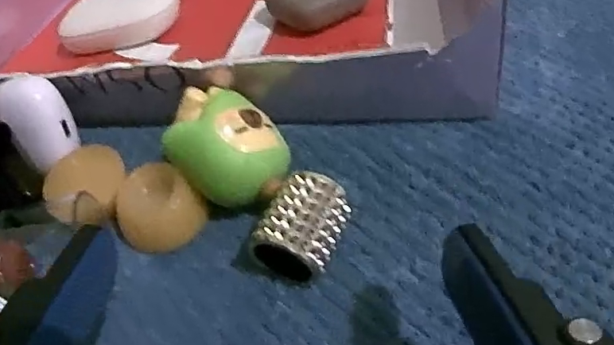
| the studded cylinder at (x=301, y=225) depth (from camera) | 14.7 centimeters |
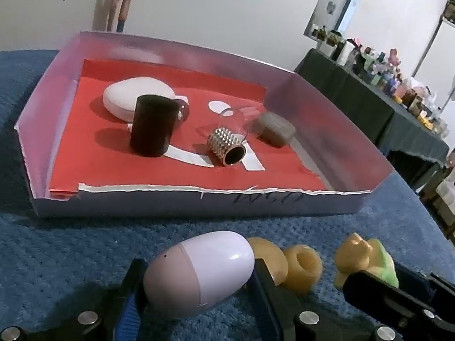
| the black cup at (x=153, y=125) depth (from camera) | 20.3 centimeters |
